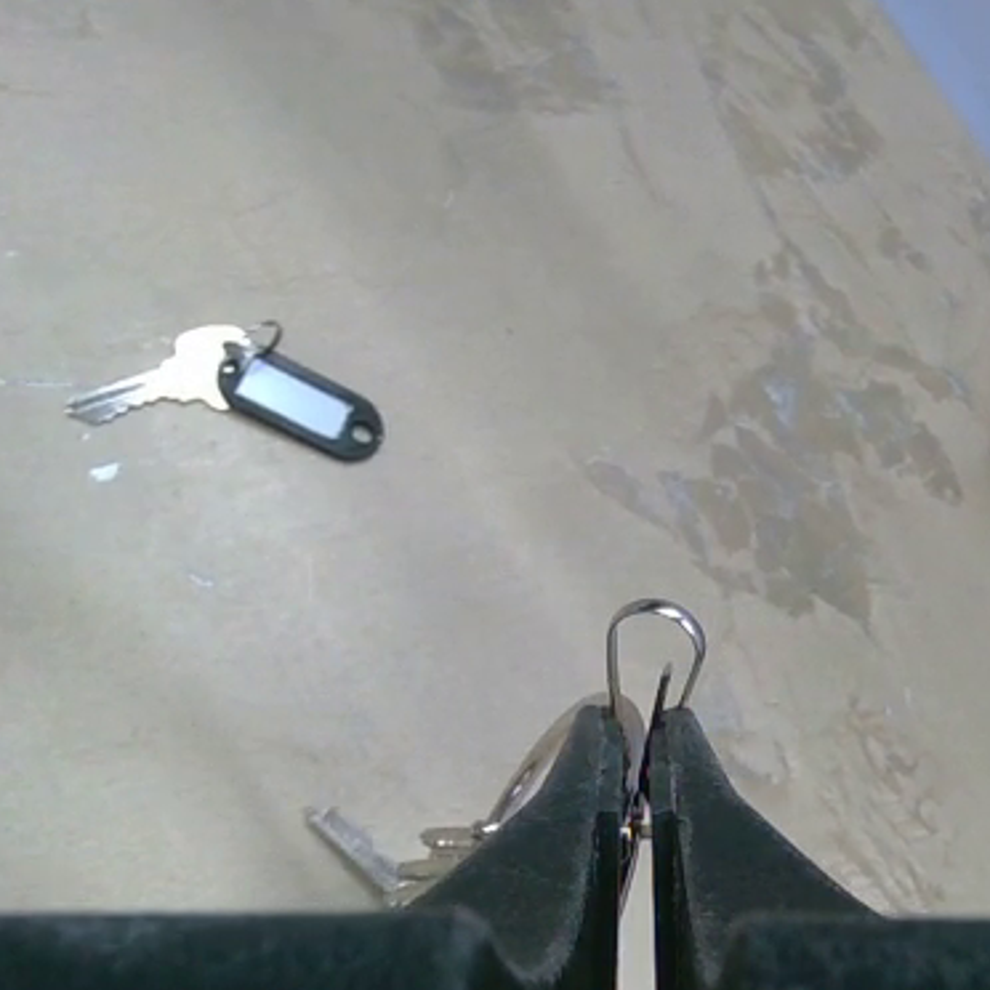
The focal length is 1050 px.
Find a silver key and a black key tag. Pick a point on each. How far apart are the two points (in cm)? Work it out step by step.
Silver key: pixel (187, 376), depth ≈ 28.7 cm
Black key tag: pixel (283, 392), depth ≈ 29.6 cm
Offset across the image ≈ 2.4 cm
Depth offset = 29.6 − 28.7 = 0.9 cm
Total distance = √(offset across the image² + depth offset²) = √(2.4² + 0.9²) = 2.6 cm
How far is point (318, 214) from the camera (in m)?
0.33
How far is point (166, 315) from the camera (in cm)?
29.2
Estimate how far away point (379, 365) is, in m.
0.32
